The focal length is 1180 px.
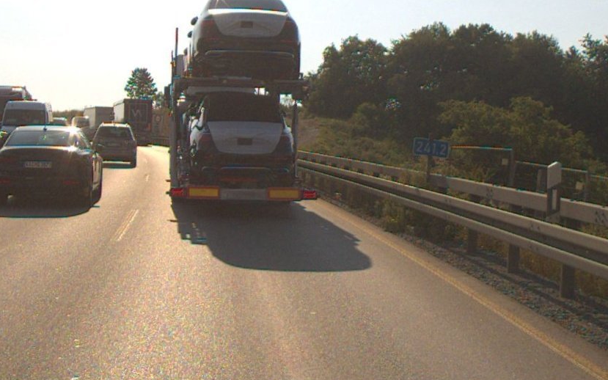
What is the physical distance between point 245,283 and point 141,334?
306cm

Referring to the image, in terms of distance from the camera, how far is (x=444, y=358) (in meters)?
8.09

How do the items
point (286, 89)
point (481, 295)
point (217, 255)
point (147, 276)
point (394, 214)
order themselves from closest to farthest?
point (481, 295) < point (147, 276) < point (217, 255) < point (394, 214) < point (286, 89)

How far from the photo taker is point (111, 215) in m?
20.1

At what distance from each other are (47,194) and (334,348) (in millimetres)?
13296

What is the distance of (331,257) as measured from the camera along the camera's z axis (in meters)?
14.2

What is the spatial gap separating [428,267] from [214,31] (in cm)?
746

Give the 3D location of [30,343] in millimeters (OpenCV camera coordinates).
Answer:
(-1906, 1021, 8257)

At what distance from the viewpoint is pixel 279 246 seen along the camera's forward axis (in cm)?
1556

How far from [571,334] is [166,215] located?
11.9m

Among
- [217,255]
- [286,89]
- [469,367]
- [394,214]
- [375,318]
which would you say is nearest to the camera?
[469,367]

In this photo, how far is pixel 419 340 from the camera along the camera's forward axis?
8.76 m

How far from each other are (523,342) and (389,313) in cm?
158

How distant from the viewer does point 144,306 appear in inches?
406

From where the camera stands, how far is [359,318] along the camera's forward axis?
9.75 meters

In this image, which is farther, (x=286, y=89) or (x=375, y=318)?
(x=286, y=89)

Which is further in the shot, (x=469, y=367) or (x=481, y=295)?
(x=481, y=295)

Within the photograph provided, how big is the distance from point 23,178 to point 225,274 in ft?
30.8

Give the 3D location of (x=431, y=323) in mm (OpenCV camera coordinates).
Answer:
(1014, 1016, 9595)

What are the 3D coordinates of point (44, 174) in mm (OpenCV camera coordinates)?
(-4579, -260, 20761)

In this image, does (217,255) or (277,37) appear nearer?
(217,255)

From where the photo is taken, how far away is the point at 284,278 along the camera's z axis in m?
12.0

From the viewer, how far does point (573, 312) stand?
1040cm
